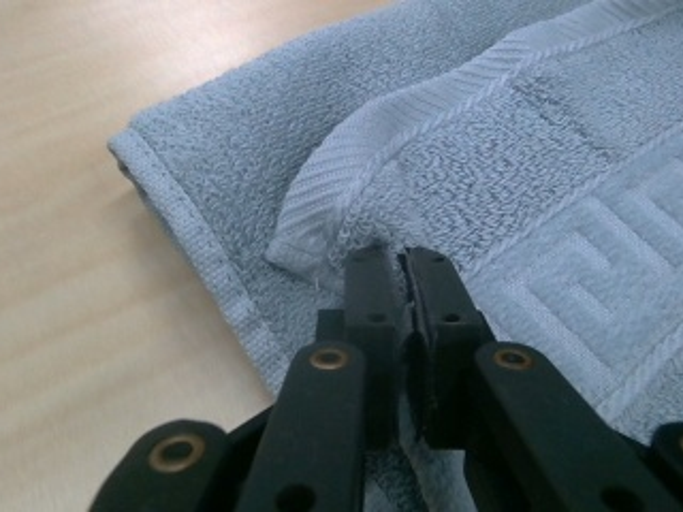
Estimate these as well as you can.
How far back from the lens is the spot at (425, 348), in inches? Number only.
3
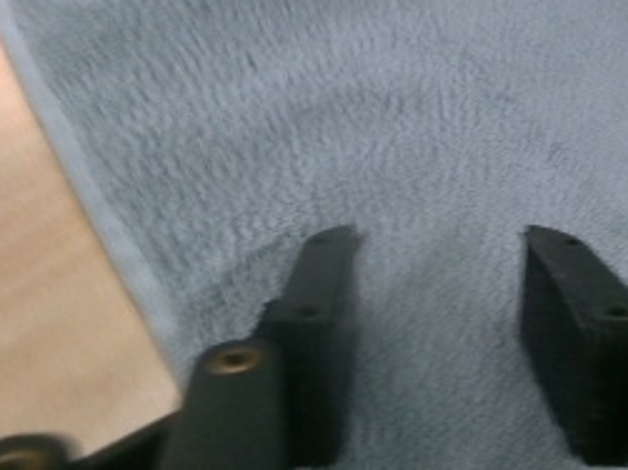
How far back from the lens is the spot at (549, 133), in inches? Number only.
6
